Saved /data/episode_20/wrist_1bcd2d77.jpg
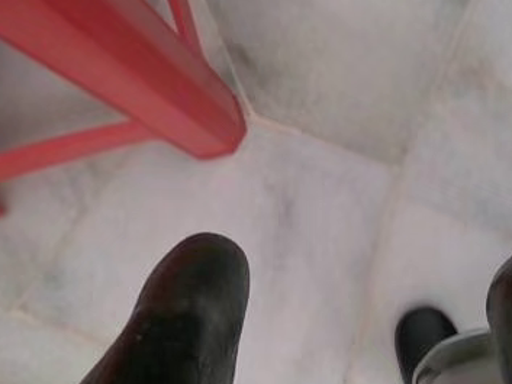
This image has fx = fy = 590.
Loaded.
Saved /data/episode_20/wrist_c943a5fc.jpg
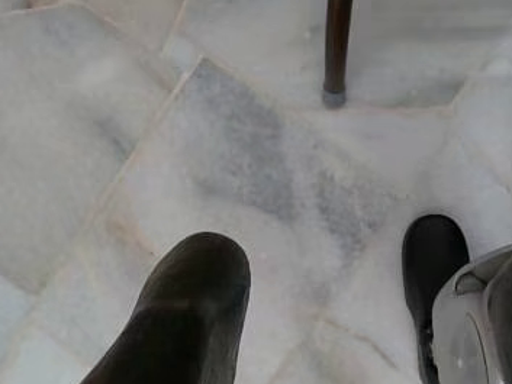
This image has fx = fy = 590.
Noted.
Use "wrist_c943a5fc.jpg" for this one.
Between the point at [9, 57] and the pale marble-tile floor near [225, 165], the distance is 272mm.
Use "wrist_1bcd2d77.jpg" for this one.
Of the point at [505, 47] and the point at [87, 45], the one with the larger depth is the point at [505, 47].
